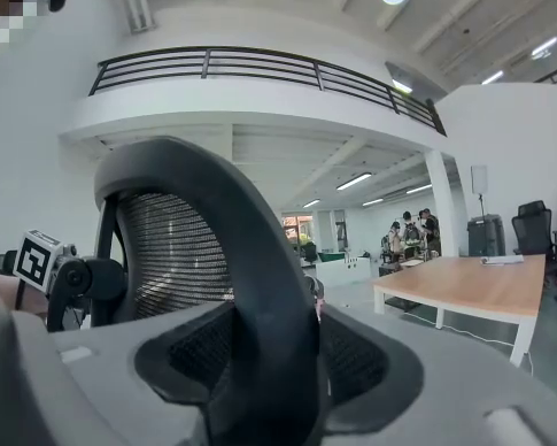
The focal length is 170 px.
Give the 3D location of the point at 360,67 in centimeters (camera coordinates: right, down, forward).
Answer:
(151.9, -287.5, 238.6)

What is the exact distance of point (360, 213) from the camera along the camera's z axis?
278.08 inches

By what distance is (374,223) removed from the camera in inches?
268.68

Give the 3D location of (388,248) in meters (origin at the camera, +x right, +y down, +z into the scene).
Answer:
(2.911, 0.694, 4.143)

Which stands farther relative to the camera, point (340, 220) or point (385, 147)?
point (340, 220)

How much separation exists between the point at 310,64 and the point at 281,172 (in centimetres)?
208.1

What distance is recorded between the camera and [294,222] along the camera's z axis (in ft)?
22.979

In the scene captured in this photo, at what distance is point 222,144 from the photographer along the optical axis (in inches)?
90.35

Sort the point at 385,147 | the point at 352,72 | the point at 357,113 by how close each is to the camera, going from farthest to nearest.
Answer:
the point at 385,147 > the point at 352,72 > the point at 357,113

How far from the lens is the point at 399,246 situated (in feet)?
12.275

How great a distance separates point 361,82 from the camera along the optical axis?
2167mm

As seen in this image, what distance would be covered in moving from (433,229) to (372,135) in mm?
2943

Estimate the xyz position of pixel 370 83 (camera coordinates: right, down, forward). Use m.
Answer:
(1.556, -2.347, 2.251)

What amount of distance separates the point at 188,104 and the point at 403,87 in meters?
6.118

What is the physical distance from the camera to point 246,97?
4.841 feet

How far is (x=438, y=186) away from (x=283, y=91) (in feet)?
9.391

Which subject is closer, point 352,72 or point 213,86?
point 213,86

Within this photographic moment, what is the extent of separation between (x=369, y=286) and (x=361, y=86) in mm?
4168

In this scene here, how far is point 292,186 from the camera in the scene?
15.107 ft

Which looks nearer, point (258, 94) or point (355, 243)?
point (258, 94)

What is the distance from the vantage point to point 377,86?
7.495 ft

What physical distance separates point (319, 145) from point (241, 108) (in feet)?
5.129

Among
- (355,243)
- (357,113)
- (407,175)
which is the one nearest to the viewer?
(357,113)
